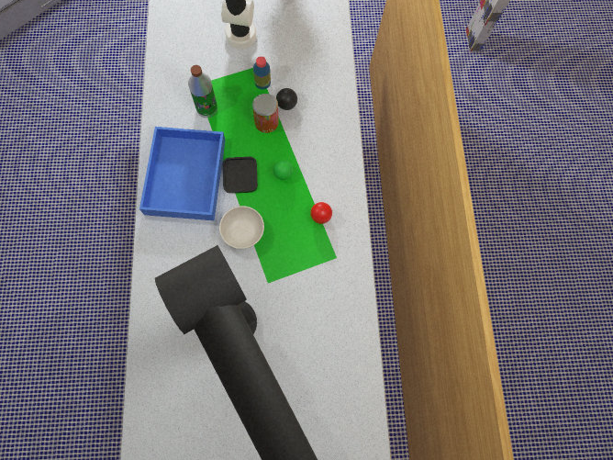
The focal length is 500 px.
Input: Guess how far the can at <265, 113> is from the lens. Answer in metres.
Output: 1.42 m
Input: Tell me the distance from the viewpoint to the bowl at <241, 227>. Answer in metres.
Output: 1.42 m
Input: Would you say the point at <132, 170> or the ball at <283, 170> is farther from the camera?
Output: the point at <132, 170>
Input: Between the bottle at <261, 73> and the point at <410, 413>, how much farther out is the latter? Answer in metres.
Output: 0.30 m
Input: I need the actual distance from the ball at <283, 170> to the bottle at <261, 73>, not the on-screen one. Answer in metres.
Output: 0.31 m
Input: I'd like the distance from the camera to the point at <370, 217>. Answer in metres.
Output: 2.11 m
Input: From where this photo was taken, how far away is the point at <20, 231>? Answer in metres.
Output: 2.03 m
